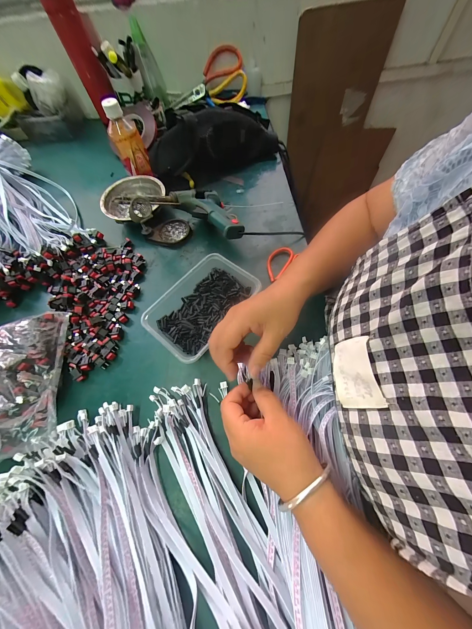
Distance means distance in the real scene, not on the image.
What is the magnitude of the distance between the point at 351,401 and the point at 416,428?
46 millimetres

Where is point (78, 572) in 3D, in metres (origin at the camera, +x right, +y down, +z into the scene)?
(-0.160, 0.262, 0.216)

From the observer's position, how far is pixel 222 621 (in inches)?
7.25

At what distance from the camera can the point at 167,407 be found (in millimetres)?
271

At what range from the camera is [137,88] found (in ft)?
1.77

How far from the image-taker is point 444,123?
62.9cm

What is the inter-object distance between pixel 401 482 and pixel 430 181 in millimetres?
230

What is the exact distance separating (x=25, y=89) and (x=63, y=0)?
22.4cm

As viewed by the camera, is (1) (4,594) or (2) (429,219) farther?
(1) (4,594)

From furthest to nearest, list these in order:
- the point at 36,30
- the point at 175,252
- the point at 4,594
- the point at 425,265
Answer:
1. the point at 36,30
2. the point at 175,252
3. the point at 4,594
4. the point at 425,265

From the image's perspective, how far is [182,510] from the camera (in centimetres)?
24.5

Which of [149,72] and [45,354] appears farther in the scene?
[149,72]

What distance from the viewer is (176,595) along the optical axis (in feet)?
0.68

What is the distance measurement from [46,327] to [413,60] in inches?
39.87

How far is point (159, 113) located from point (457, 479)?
794mm

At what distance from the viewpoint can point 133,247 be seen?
42.7cm

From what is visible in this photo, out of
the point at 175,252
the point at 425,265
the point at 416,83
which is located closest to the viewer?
the point at 425,265

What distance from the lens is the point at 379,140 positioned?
694 millimetres

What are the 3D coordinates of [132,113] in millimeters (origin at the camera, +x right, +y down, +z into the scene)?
(-241, -466, 517)

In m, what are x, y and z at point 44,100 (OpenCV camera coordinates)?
(-0.472, -0.526, 0.552)

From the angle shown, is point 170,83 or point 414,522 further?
point 170,83

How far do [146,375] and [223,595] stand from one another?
9.58 inches

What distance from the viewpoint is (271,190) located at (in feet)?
1.54
